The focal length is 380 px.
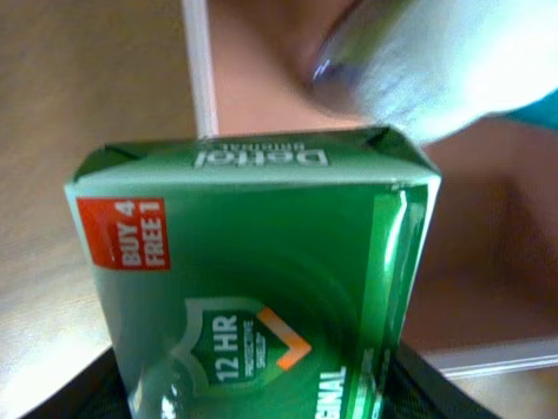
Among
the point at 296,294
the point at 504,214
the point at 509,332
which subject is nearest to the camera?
the point at 296,294

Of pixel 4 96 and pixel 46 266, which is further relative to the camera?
pixel 46 266

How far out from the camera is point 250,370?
2.63 inches

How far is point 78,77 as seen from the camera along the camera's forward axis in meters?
0.211

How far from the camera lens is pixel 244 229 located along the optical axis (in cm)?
5.5

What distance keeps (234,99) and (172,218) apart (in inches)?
7.15

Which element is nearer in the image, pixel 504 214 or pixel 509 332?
pixel 509 332

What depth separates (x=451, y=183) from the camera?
0.257 meters

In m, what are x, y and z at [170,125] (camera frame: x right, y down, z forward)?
(-0.065, -0.050, 0.226)

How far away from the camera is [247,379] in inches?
2.66

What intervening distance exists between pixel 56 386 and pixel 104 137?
0.201m

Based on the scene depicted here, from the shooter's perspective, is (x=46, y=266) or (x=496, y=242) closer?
(x=46, y=266)

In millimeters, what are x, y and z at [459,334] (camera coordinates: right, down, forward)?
(97, 67, 209)

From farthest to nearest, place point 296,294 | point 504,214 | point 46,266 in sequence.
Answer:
point 504,214, point 46,266, point 296,294

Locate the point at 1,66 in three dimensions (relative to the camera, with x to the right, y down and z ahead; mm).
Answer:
(-154, -79, 205)

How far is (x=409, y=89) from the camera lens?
13.2 cm

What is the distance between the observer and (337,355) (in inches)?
2.64

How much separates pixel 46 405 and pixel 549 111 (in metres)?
0.173

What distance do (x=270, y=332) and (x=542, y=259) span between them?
256mm

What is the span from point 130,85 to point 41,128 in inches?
2.32

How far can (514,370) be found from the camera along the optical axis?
32.7 centimetres

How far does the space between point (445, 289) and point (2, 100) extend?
0.963 feet

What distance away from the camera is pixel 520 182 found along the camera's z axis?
0.261 m
